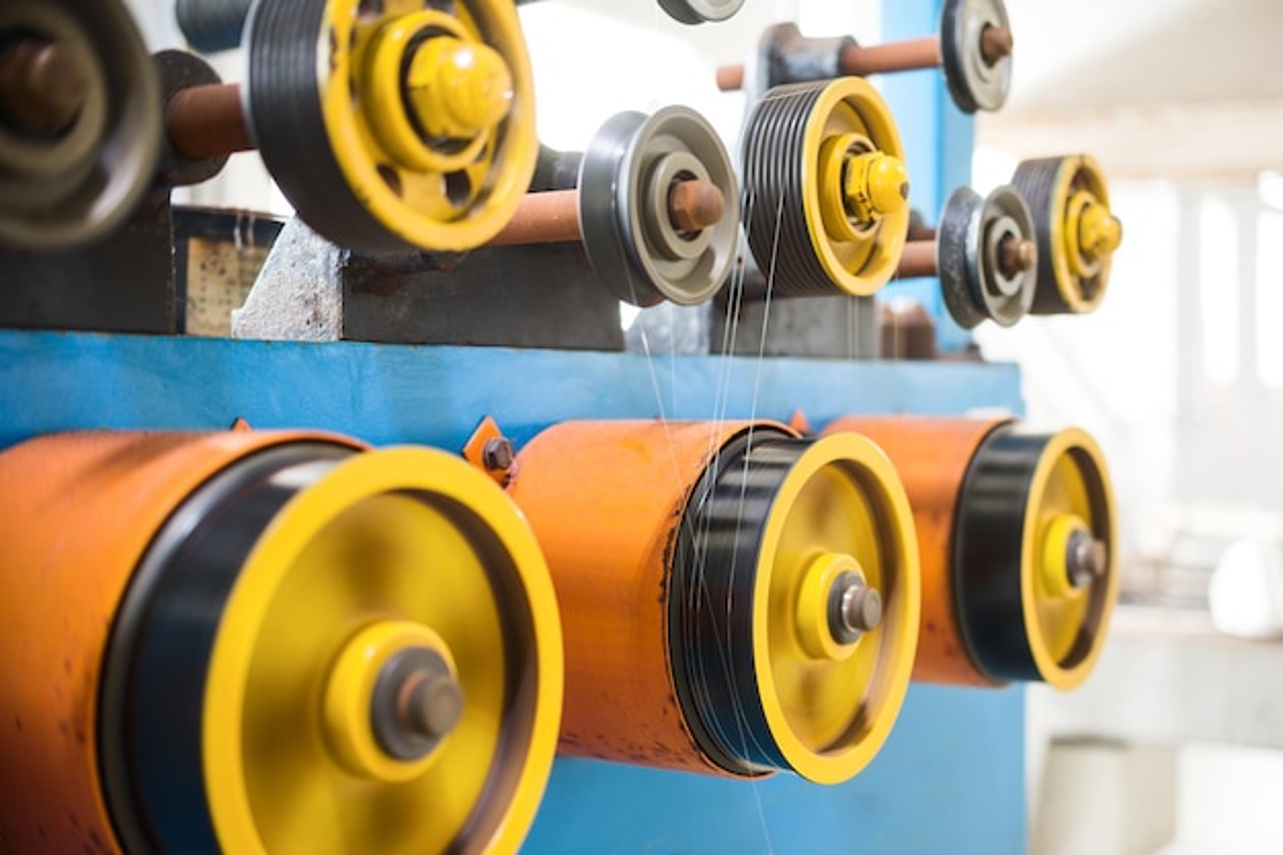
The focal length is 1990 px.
Which is at less depth: the metal shaft at (890,58) or the yellow painted metal at (790,562)?
the yellow painted metal
Distance from camera to the yellow pulley wheel at (798,603): does it exceed 400 cm?
no
Find which of the bolt at (458,87) and the surface at (474,314) lies farther from the camera.
the surface at (474,314)
